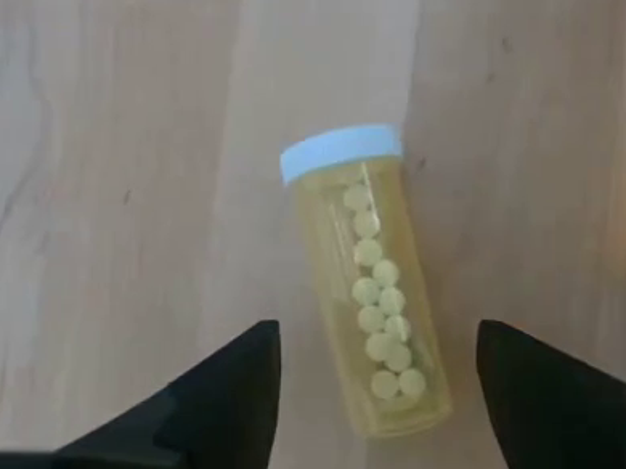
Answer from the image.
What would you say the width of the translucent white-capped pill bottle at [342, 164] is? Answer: about 24 mm
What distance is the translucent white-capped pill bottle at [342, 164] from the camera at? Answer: about 104 mm
